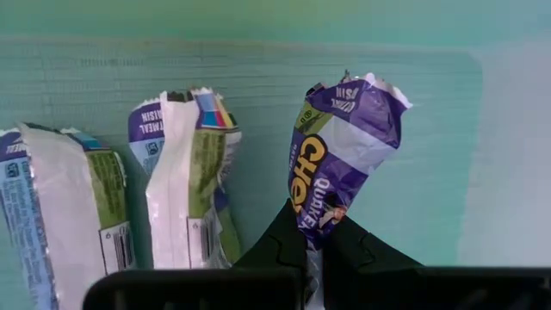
Prompt: Q: distance between the spot at pixel 448,171 and the purple-wrapped granola bar at pixel 339,151 (centimeters)?
Response: 11.1

Prompt: What depth would a depth sensor at the camera report for the spot at pixel 46,77 (centimeters)?
Response: 9.9

Prompt: Not the pixel distance, the real one: how far is the spot at pixel 254,87 from the spot at pixel 259,14 (centimeters)?
Response: 2.8

Prompt: The purple-wrapped granola bar at pixel 339,151 and the spot at pixel 259,14: which one is nearer to the camera?
Response: purple-wrapped granola bar at pixel 339,151

Prompt: I want to know how far the spot at pixel 393,20 is from the camera. Give it in centimeters.
Response: 12.2

Prompt: Quick sanity check: the spot at pixel 448,171 more than 30 cm out from the camera?
Response: No

Prompt: what depth is the spot at pixel 196,86 at
Give it in centimeters.
Response: 11.1

